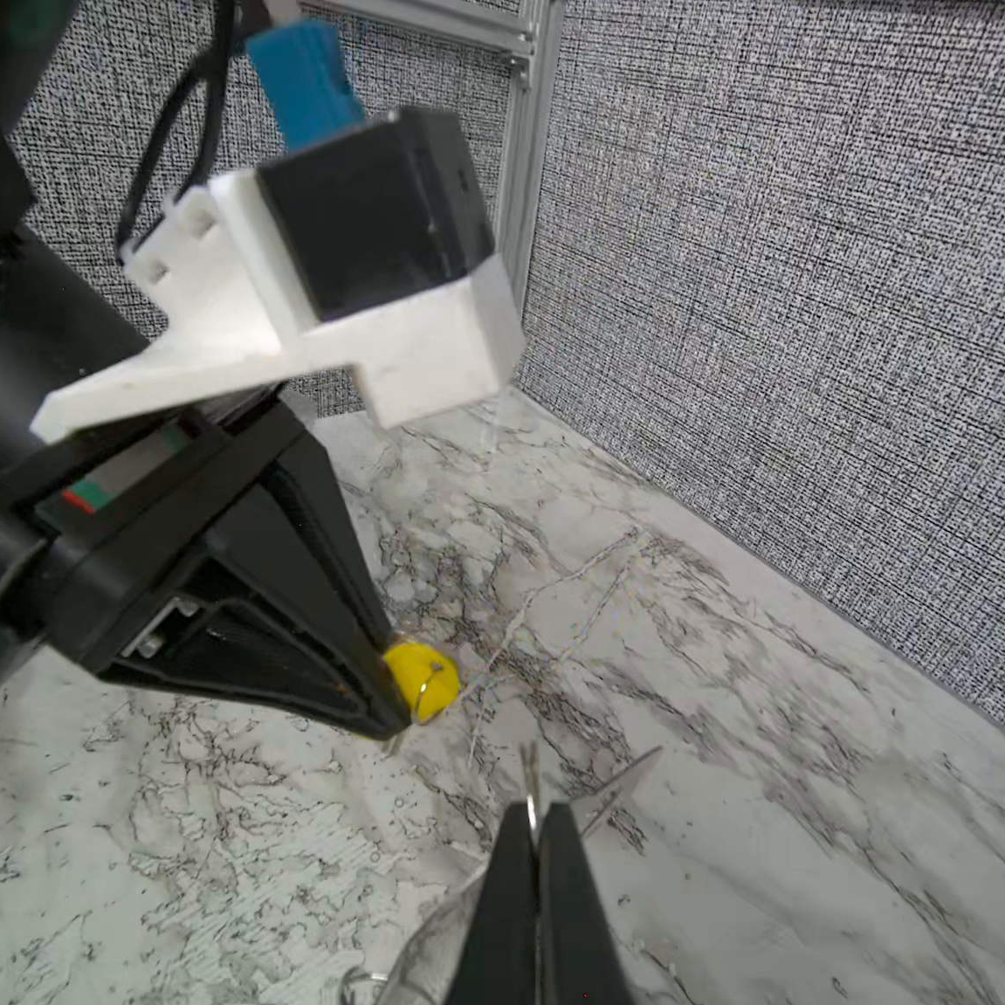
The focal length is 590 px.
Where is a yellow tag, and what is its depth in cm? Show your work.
Location: (425, 674)
Edge pixels: (410, 642), (443, 709)
Size in the image = sqrt((443 - 410)^2 + (709 - 642)^2) = 75 px
True size ≈ 2.1 cm
Depth = focal length * true size / size in the image = 590 * 2.1 / 75 = 16.5 cm
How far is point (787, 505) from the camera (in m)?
0.619
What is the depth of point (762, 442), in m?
0.626
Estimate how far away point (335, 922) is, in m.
0.292
